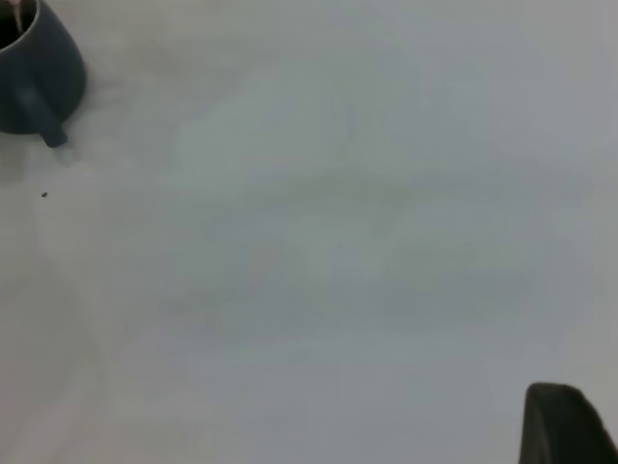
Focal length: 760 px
Input: the depth at the surface at (476, 183) in inches?
Output: 22.0
Input: Which one's nearer, the surface at (298, 109) or the surface at (617, 428)?
Output: surface at (617, 428)
Input: In this picture, how far from the camera is the surface at (18, 457) in inches?
Output: 18.7
Input: Tell me the distance between the camera and the surface at (117, 92). (Unit: inches)
Output: 24.3
Input: Kindly provide the distance between the surface at (298, 109) and the surface at (476, 183). (Unit: inches)
Output: 5.9
Input: How far back from the lens is the surface at (85, 108) in inches?
Output: 24.0
